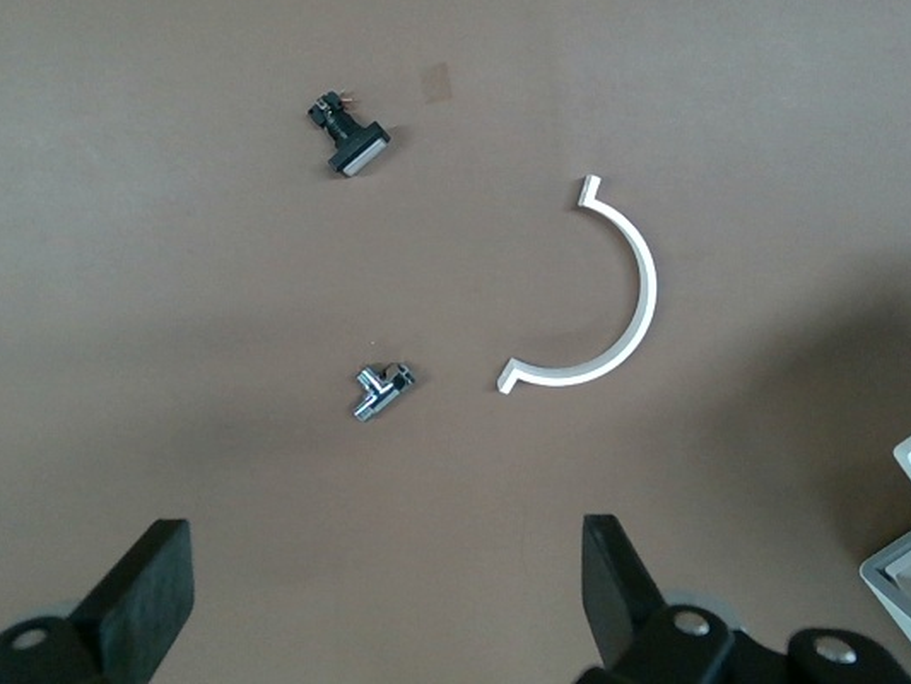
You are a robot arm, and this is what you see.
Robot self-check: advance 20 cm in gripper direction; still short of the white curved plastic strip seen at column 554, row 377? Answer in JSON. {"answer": true}
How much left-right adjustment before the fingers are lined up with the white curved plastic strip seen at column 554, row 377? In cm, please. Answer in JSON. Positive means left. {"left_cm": -11.2}
